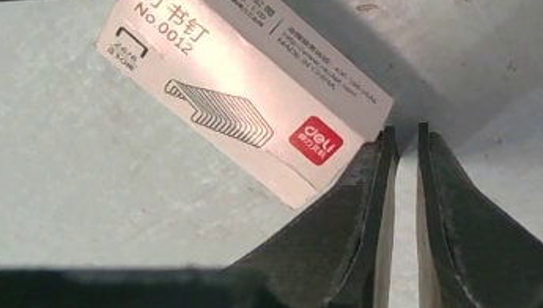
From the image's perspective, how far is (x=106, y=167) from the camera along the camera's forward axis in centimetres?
19.0

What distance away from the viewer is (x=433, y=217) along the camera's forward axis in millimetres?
94

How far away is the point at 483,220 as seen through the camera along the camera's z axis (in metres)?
0.09

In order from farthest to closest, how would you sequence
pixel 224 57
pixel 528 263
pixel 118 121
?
pixel 118 121
pixel 224 57
pixel 528 263

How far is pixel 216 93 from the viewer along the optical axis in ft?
0.45

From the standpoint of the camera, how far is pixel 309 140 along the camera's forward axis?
0.14m

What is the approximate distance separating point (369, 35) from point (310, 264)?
7.1cm

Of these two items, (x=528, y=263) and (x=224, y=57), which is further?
(x=224, y=57)

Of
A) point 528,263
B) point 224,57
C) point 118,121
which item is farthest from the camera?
point 118,121

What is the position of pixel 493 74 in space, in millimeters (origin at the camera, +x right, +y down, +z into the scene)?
(45, -16, 132)

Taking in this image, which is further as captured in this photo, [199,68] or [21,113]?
[21,113]

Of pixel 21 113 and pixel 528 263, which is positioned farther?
pixel 21 113

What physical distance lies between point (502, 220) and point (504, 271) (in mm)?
19

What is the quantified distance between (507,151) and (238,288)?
0.12 m

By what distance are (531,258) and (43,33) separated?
0.432 feet

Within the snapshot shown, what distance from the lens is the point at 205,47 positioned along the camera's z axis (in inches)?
5.19

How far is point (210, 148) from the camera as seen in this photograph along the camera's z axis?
6.82 inches

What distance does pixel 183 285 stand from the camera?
37 mm

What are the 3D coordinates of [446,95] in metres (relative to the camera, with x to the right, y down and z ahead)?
(0.037, -0.012, 0.139)

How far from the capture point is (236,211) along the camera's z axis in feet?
0.60

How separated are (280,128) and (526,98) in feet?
0.17

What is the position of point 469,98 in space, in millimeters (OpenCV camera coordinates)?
(41, -11, 137)

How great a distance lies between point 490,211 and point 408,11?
52 mm
